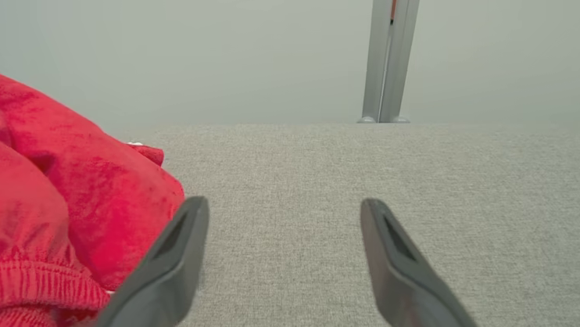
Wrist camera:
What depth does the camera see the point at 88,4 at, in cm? 65.0 centimeters
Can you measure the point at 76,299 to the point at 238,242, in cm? 12.6 centimeters
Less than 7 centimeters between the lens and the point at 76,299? nope
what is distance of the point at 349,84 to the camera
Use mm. 724 millimeters
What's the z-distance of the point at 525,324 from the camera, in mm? 204 millimeters
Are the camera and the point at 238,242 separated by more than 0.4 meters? nope
